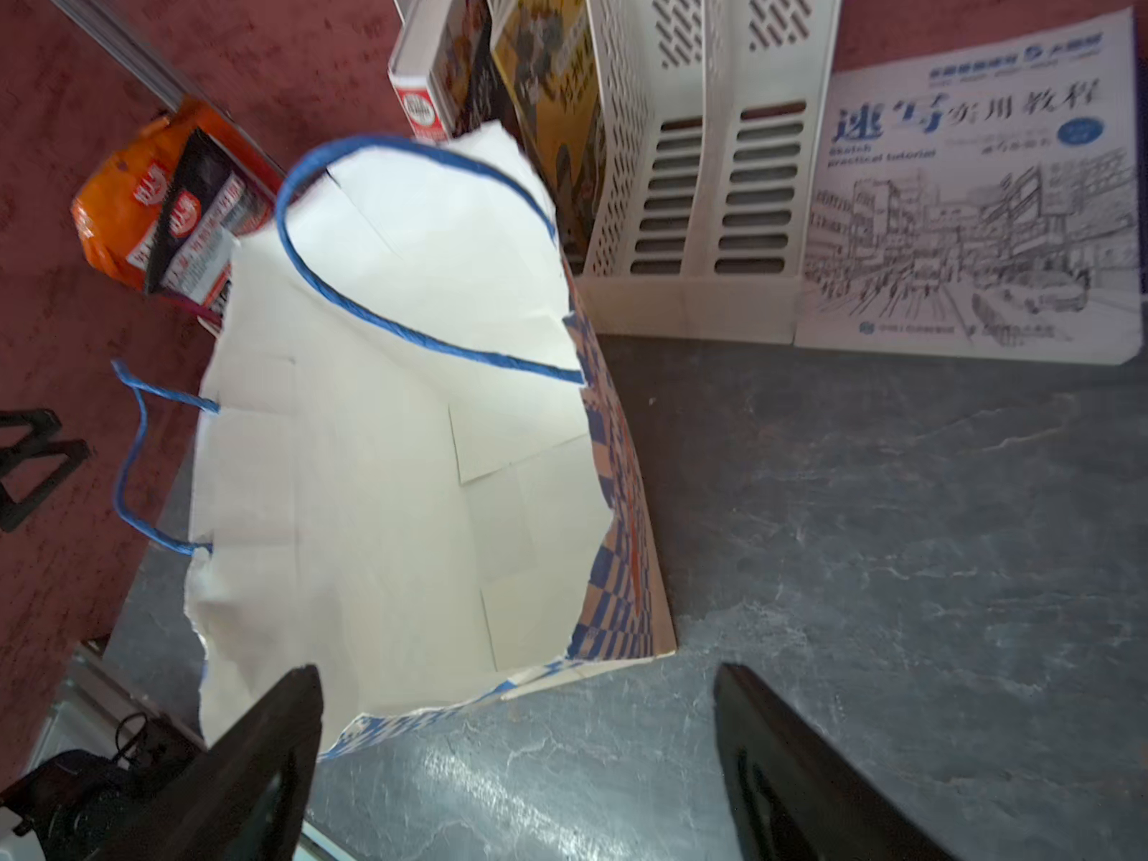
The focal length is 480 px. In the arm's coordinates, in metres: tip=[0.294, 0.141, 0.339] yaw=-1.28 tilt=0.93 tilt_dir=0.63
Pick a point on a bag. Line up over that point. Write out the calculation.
Bag: pixel (420, 527)
Where the gripper would land: (687, 655)
Offset right in the image ≈ -0.186 m
Offset up in the image ≈ 0.087 m
Image right, in the arm's axes = (cos(yaw), sin(yaw)) = (cos(-1.28), sin(-1.28)) = (0.287, -0.958)
Image up, in the arm's axes = (-sin(yaw), cos(yaw)) = (0.958, 0.287)
Move = offset right * image right + offset up * image up = -0.186 * (0.287, -0.958) + 0.087 * (0.958, 0.287) = (0.030, 0.203) m
Goal = tip + move = (0.294, 0.141) + (0.030, 0.203) = (0.324, 0.344) m
Distance to move = sqrt(0.030^2 + 0.203^2) = 0.205 m
Lined up before the move (within 0.02 m)? 0.205 >= 0.02, so no
